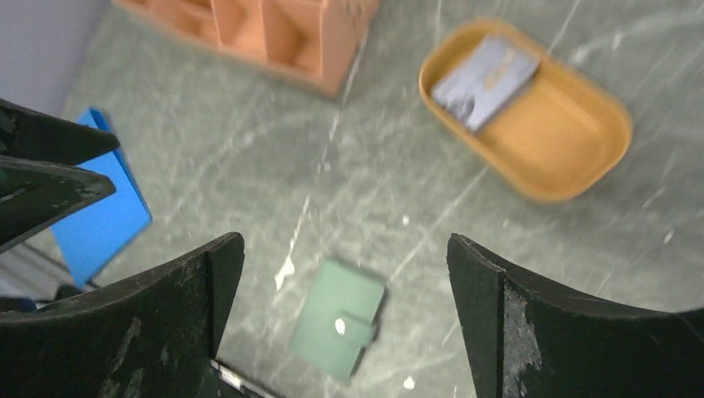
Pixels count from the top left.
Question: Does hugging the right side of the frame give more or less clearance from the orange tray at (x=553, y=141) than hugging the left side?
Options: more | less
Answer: less

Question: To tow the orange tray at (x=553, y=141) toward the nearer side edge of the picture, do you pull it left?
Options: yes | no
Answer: no

